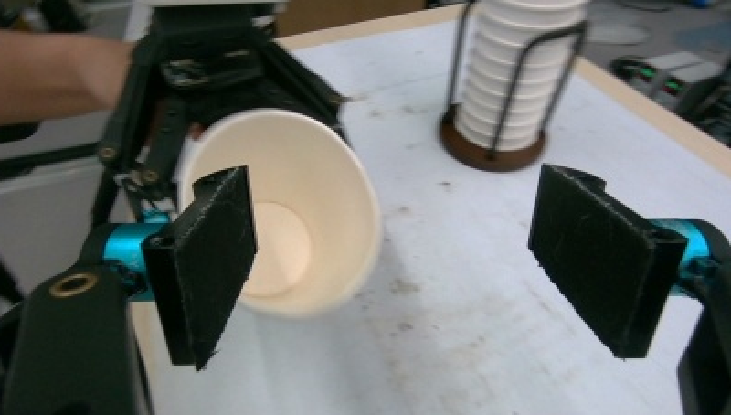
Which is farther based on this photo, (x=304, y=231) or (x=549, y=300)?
(x=549, y=300)

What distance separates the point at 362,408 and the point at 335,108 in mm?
179

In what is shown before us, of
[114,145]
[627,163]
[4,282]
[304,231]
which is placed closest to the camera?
[114,145]

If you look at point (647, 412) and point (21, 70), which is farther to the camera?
point (21, 70)

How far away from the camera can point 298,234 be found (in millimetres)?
225

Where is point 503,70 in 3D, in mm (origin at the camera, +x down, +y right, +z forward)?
(-110, 111, 321)

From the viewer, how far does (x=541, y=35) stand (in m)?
0.289

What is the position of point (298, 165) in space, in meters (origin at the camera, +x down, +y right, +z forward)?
(-0.023, -0.036, 0.216)

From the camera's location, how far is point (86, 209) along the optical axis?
3.879 feet

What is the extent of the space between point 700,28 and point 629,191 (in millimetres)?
2462

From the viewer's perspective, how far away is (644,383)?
0.245 m

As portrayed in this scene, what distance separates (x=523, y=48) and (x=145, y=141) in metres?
0.261

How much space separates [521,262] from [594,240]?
0.233 m

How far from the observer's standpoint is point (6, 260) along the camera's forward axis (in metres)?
1.063

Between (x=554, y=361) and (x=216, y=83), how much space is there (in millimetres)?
265

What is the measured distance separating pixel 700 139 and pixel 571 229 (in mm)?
471

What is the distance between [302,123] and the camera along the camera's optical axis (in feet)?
0.669

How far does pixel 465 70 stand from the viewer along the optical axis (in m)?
0.498

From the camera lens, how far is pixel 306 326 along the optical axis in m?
0.271

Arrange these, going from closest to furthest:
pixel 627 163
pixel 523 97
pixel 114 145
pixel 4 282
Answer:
1. pixel 114 145
2. pixel 523 97
3. pixel 627 163
4. pixel 4 282

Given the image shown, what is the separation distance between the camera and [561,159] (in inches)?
15.18

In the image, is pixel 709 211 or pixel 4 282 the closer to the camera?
pixel 709 211

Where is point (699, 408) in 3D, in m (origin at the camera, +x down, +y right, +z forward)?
(0.033, 0.055, 0.066)
